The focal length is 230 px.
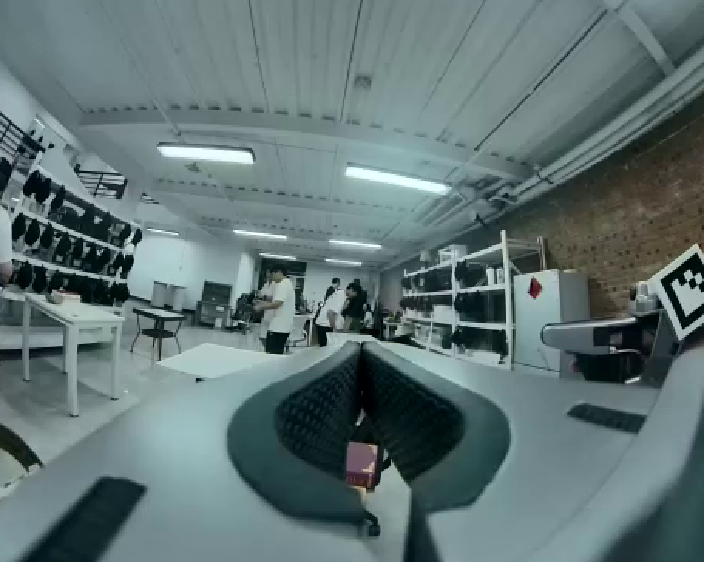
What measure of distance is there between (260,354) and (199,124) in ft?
7.308

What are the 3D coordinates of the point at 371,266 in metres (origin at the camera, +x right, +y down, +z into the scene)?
(0.494, -0.367, 5.975)

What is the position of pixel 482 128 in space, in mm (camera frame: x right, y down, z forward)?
(1310, -1453, 1812)

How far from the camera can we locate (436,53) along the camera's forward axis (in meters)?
1.113

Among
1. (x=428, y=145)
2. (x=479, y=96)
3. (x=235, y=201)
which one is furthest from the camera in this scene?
(x=235, y=201)

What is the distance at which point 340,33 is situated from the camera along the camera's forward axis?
1.034m

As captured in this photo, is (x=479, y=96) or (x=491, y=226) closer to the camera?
(x=479, y=96)

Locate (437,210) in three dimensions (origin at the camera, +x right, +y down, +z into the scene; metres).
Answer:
(1.382, -1.095, 3.494)

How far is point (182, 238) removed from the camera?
4913 millimetres

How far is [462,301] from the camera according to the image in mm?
2903

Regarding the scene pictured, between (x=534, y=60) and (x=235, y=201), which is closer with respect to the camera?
(x=534, y=60)

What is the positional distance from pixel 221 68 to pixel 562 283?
343.4cm

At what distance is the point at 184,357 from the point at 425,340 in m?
3.465

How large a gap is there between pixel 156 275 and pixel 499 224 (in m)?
7.229

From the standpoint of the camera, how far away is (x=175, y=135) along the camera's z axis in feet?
6.930

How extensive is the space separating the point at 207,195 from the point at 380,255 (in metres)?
3.877

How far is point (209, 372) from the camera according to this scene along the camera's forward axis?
112.0cm

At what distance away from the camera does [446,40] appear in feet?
3.281

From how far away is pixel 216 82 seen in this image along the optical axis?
1.442 metres

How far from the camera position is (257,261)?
5.484 meters

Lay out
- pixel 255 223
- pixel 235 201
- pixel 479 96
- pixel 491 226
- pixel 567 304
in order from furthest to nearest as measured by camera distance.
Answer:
pixel 255 223 > pixel 235 201 > pixel 491 226 > pixel 567 304 > pixel 479 96

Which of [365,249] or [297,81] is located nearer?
[297,81]

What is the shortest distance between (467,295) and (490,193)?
1.432 metres
